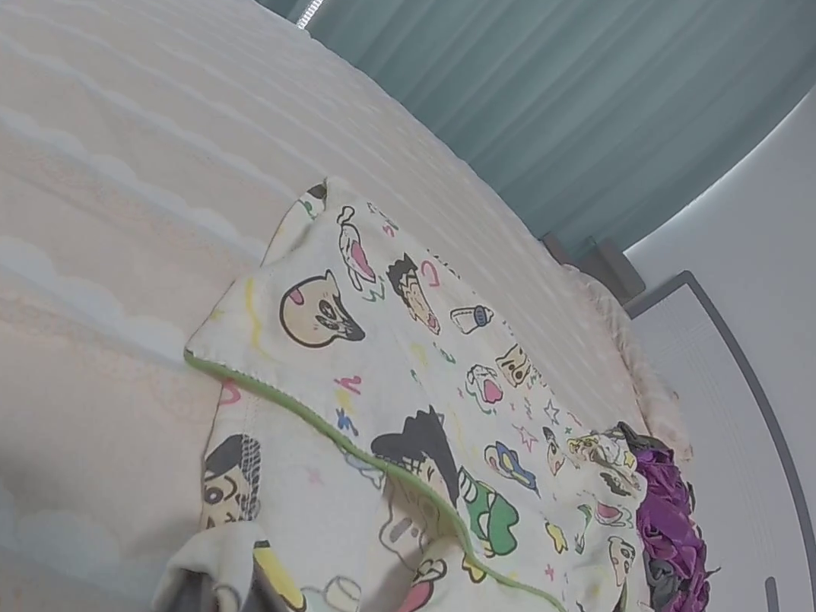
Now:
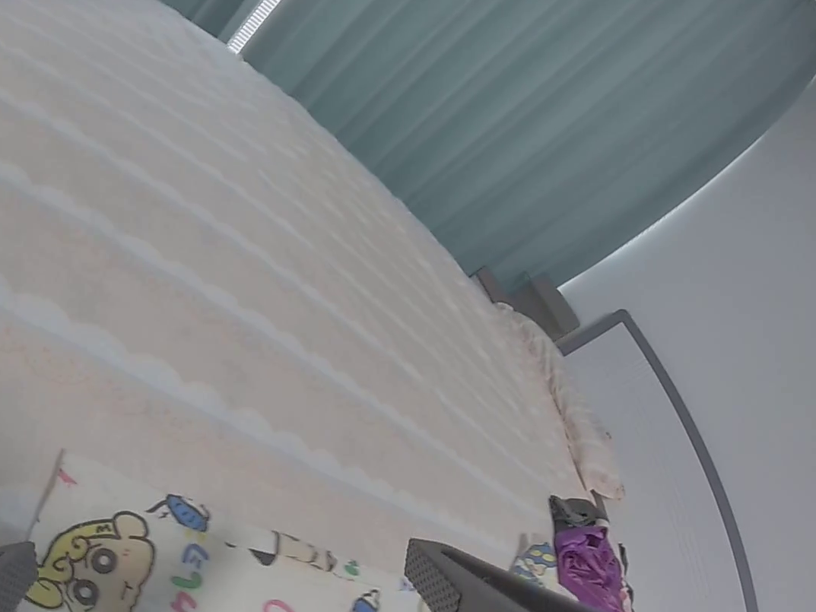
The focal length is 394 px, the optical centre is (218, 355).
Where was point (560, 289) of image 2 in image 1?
[625, 253]
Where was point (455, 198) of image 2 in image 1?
[515, 163]
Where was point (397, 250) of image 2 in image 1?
[465, 195]
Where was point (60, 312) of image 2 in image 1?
[255, 165]
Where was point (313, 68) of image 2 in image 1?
[372, 44]
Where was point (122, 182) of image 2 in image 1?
[263, 107]
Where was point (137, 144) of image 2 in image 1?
[263, 87]
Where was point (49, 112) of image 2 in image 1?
[201, 60]
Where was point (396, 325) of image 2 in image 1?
[470, 240]
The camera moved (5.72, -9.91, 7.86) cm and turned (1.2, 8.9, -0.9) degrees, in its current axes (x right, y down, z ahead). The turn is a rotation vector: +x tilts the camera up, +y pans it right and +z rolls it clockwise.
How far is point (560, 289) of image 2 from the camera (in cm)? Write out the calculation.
Match in image 1: (625, 253)
Lens distortion: too large to triangulate
Depth ≈ 148.1 cm
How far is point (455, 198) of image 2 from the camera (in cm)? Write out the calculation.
Match in image 1: (515, 163)
Lens distortion: too large to triangulate
Depth ≈ 130.5 cm
